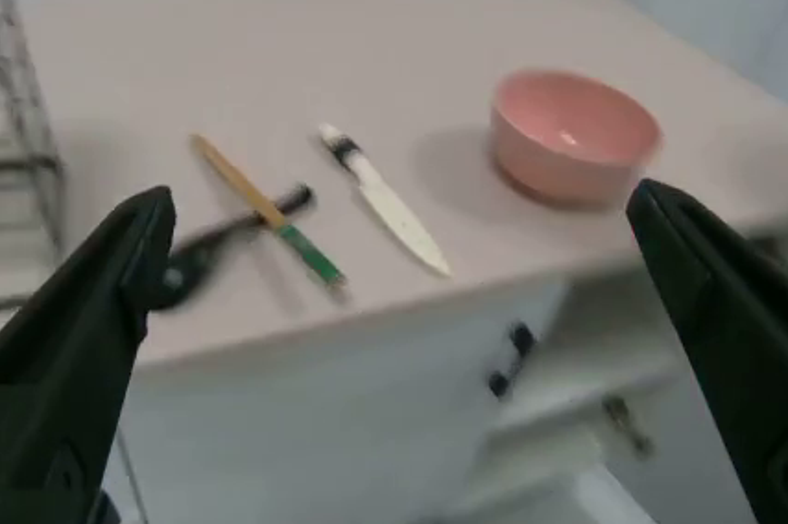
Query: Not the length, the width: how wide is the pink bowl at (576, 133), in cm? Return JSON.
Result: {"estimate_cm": 12.6}
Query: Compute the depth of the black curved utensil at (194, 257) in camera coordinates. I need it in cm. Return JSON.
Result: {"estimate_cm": 40.5}
